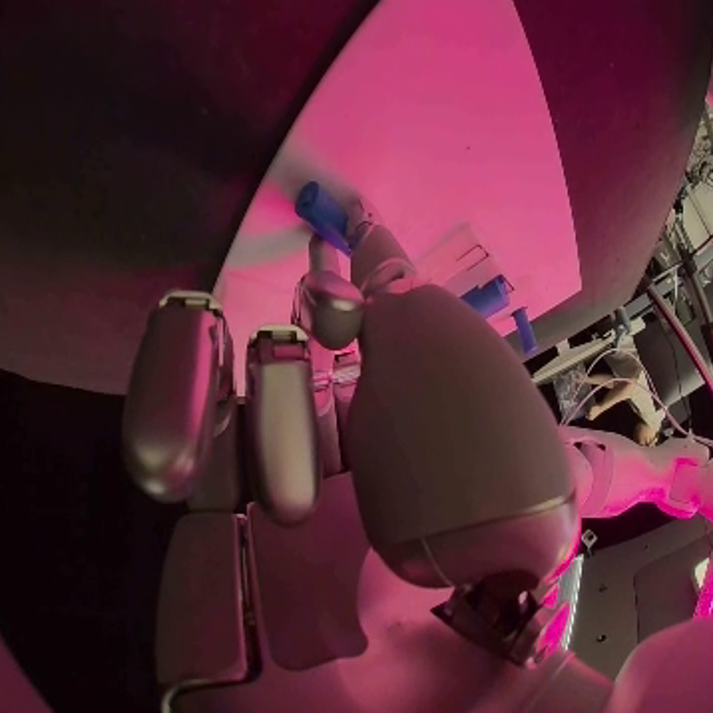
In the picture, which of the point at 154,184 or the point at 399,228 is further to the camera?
the point at 399,228

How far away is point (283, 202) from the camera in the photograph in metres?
0.111

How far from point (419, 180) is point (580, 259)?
9.21 inches

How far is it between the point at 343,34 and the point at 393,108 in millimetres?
30

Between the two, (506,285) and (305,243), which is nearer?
(305,243)

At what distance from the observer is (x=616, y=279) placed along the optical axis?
300 mm

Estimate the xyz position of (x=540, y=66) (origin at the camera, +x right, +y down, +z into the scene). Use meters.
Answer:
(0.075, -0.094, 0.066)

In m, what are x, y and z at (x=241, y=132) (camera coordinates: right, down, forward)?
(-0.046, -0.067, 0.083)

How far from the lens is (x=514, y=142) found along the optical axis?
0.097m

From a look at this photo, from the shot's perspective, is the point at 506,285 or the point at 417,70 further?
the point at 506,285

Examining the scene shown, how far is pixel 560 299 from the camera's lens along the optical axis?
29.5cm

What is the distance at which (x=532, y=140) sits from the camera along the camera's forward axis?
3.79 inches

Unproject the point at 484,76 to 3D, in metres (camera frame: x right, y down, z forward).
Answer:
(0.048, -0.085, 0.071)

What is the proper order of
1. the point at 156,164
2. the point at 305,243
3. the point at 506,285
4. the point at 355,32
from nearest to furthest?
the point at 355,32 < the point at 156,164 < the point at 305,243 < the point at 506,285

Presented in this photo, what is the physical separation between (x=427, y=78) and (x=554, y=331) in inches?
21.32

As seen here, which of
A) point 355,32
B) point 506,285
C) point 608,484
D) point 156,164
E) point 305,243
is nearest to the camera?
point 355,32

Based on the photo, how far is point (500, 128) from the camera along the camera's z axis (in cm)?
9.1

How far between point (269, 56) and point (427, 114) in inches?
2.43

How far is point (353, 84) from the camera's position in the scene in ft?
0.239

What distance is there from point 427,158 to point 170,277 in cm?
15.3

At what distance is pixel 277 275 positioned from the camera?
15.3 centimetres

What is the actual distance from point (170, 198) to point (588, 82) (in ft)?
0.672

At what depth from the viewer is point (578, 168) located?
0.372ft
